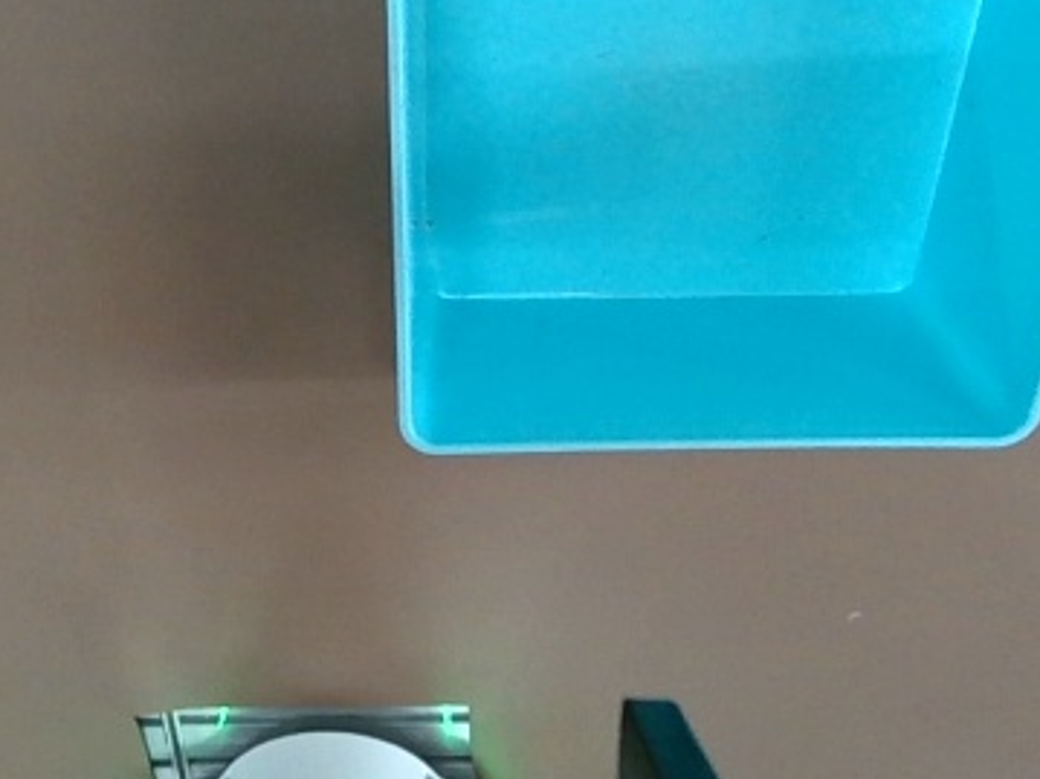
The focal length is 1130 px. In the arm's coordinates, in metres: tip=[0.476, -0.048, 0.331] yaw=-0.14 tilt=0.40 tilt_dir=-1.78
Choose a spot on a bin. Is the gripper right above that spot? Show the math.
Bin: at (745, 56)
Going straight down, the gripper lands at: (363, 61)
Offset right in the image ≈ 0.154 m
Offset up in the image ≈ 0.004 m
Image right, in the arm's axes = (cos(yaw), sin(yaw)) = (cos(-0.14), sin(-0.14)) = (0.990, -0.140)
Image up, in the arm's axes = (-sin(yaw), cos(yaw)) = (0.140, 0.990)
Move = offset right * image right + offset up * image up = 0.154 * (0.990, -0.140) + 0.004 * (0.140, 0.990) = (0.153, -0.018) m
Goal = tip + move = (0.476, -0.048) + (0.153, -0.018) = (0.629, -0.066) m
Distance to move = sqrt(0.153^2 + (-0.018)^2) = 0.154 m
Lined up (within 0.02 m)? 0.154 >= 0.02, so no
